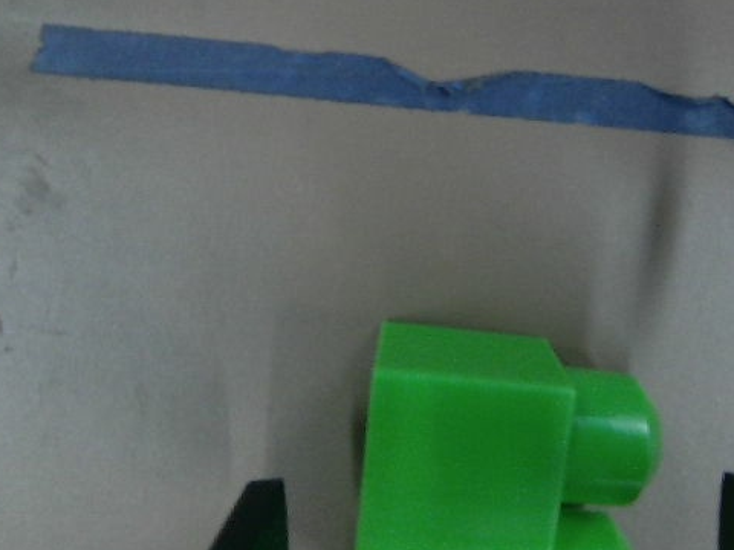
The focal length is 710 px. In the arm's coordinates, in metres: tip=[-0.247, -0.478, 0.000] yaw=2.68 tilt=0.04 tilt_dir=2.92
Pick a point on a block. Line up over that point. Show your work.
Block: pixel (474, 468)
Where the gripper would land: (498, 492)
Error right in the picture ≈ -0.007 m
Error up in the picture ≈ 0.019 m
Picture right, in the arm's axes = (cos(yaw), sin(yaw)) = (cos(2.68), sin(2.68)) = (-0.895, 0.445)
Picture up, in the arm's axes = (-sin(yaw), cos(yaw)) = (-0.445, -0.895)
Move = error right × picture right + error up × picture up = -0.007 × (-0.895, 0.445) + 0.019 × (-0.445, -0.895) = (-0.002, -0.020) m
Target = tip + move = (-0.247, -0.478) + (-0.002, -0.020) = (-0.249, -0.498) m
Distance to move = √((-0.002)² + (-0.020)²) = 0.02010 m
Lined up before moving (within 0.02 m)? 0.02010 ≥ 0.02, so no
